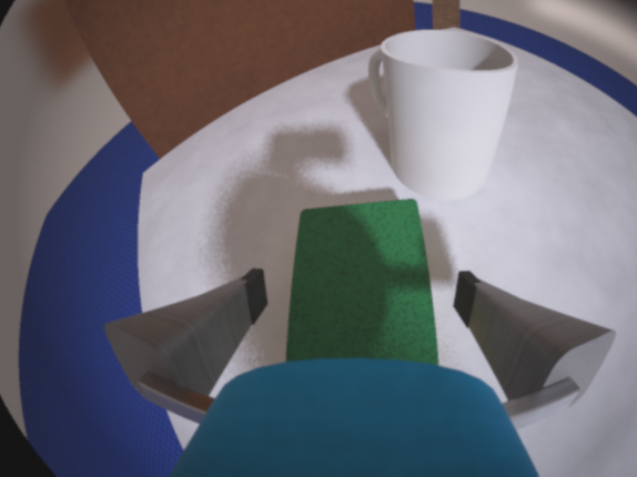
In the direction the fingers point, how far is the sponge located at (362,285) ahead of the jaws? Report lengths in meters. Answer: 0.008m
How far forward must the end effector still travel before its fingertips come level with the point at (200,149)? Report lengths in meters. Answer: 0.188m
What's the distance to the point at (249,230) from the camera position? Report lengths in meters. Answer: 0.196m
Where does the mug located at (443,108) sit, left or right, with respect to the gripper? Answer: right
